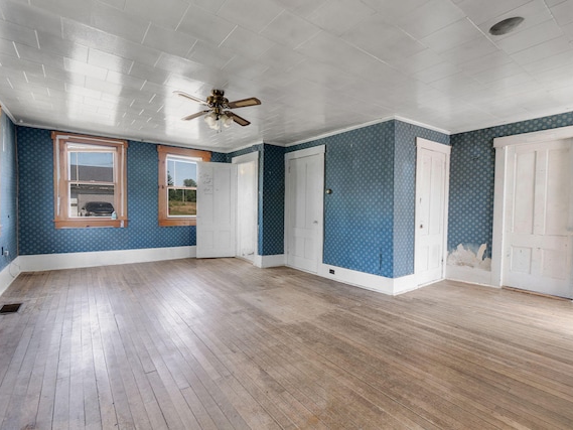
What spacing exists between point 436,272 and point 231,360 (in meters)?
4.14

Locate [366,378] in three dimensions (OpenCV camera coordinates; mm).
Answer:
(600, 1231, 2249)

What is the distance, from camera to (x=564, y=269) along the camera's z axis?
4.20m

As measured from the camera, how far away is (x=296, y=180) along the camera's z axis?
20.6 feet

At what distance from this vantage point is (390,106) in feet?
13.1

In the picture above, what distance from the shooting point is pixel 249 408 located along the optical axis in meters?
1.89

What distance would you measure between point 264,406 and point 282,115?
3.70m

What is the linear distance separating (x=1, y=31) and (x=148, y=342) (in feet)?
9.40

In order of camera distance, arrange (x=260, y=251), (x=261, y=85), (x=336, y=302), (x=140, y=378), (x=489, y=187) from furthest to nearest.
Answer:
(x=260, y=251) → (x=489, y=187) → (x=336, y=302) → (x=261, y=85) → (x=140, y=378)

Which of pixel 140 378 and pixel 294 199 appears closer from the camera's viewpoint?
pixel 140 378

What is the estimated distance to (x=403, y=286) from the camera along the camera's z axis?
180 inches

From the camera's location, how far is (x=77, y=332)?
116 inches

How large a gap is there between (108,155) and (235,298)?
14.4ft

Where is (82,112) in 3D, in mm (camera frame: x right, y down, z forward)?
(-3109, -1562, 4512)

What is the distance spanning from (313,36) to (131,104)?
9.54 ft

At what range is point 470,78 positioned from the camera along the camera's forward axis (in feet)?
10.2

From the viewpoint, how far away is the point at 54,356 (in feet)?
8.13

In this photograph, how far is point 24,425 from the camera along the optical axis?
1.70 meters

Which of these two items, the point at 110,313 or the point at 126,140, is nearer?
the point at 110,313

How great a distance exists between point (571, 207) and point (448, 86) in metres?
2.66

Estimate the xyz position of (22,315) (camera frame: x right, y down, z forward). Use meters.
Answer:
(-2.98, 1.14, 3.35)

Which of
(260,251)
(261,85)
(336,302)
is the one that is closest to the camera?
(261,85)

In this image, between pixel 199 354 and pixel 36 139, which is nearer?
pixel 199 354
